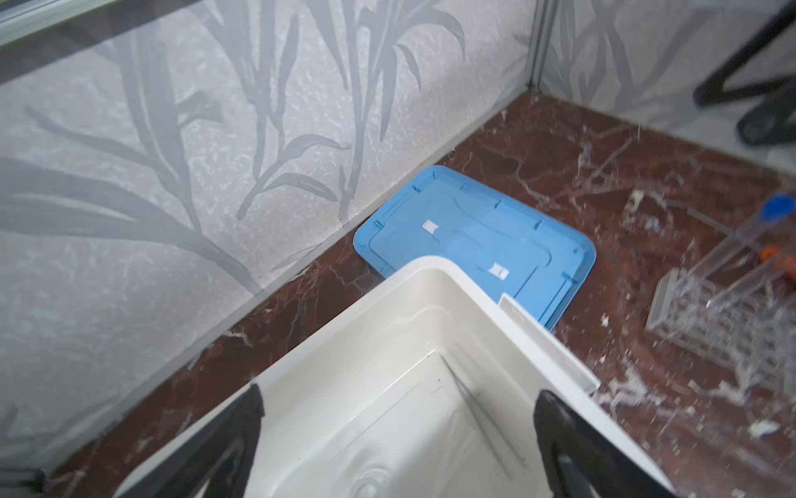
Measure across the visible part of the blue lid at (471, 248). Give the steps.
Real size ≈ 34.2 cm
Opposite edges: (382, 206), (573, 296)
Size in the image = √((573 - 382)² + (296 - 206)²) = 211 px
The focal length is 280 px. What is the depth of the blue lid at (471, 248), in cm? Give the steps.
Depth = focal length × real size / size in the image = 280 × 34.2 / 211 = 45.4 cm
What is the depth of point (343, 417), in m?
0.355
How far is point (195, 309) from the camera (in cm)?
45.8
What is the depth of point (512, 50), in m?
0.654
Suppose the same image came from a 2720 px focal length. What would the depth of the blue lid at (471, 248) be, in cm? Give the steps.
Depth = focal length × real size / size in the image = 2720 × 34.2 / 211 = 440.9 cm
